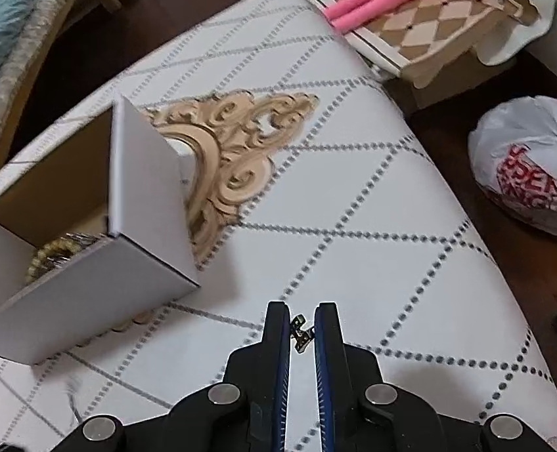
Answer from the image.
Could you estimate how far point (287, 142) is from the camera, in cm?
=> 26
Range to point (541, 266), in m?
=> 0.54
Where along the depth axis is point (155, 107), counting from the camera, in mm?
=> 355
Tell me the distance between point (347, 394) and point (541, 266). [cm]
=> 61
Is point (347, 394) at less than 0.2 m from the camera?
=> Yes.
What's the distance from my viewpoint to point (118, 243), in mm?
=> 183
